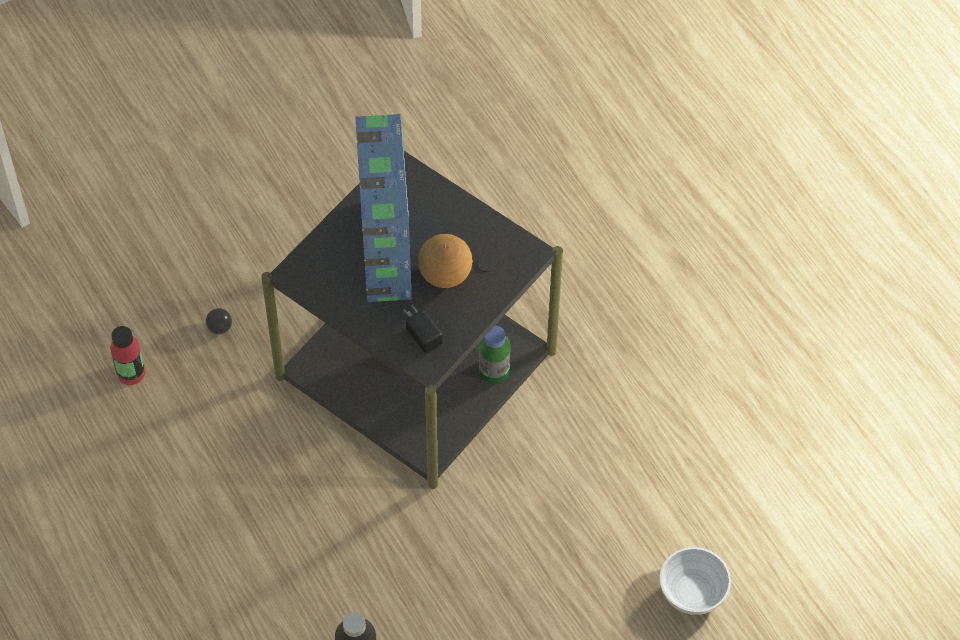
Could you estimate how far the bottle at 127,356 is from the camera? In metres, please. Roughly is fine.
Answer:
About 3.4 m
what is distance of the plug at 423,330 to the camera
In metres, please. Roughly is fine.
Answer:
About 3.1 m
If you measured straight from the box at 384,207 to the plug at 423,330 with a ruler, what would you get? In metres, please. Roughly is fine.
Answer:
About 0.2 m
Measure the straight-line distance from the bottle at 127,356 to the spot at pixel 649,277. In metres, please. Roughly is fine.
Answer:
About 0.8 m
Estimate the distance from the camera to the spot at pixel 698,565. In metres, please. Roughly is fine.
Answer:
About 3.3 m
